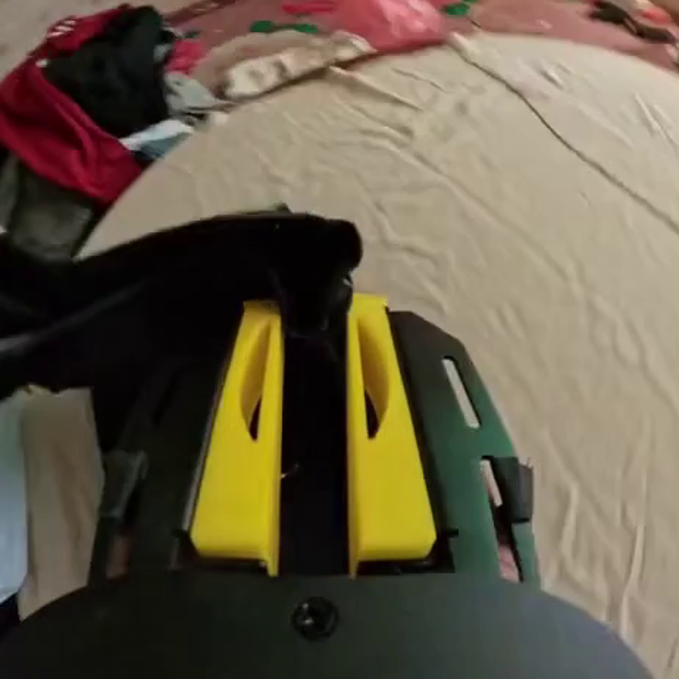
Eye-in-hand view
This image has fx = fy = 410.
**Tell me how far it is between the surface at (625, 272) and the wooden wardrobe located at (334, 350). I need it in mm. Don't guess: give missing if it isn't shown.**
missing

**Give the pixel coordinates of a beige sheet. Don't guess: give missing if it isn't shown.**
(628, 293)

